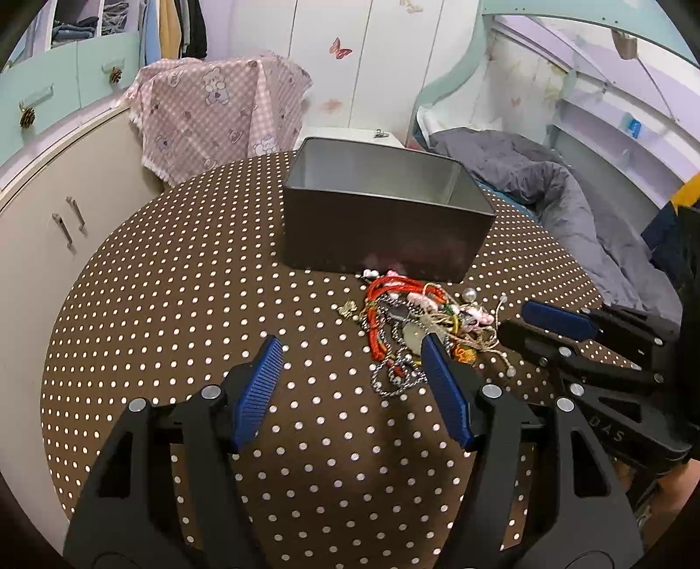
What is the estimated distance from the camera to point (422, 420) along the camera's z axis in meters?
0.127

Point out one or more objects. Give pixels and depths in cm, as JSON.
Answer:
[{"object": "grey metal box", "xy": [381, 228], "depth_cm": 16.8}, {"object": "dotted table", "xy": [175, 307], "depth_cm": 15.4}]

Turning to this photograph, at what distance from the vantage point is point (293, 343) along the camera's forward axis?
15.2cm

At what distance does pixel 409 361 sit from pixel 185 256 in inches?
7.18

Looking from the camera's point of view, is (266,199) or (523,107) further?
(523,107)

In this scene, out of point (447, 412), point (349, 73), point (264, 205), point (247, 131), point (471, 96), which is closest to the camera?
point (447, 412)

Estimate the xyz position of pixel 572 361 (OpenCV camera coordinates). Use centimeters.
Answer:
(10.4, 4.3, 9.1)

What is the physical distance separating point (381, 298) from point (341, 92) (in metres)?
1.492

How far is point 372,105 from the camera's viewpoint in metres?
1.348

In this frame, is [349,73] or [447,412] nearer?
[447,412]

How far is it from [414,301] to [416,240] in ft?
0.133

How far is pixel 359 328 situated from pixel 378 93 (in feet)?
5.070

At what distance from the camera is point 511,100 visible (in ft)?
4.245

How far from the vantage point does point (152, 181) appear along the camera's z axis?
767 mm

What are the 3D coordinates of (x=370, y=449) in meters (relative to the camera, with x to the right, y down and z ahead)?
(0.009, 0.089, 0.114)

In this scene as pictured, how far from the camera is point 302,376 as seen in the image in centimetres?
13.9

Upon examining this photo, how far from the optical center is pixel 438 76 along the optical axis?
4.003ft

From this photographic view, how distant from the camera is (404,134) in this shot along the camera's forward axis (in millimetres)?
1492
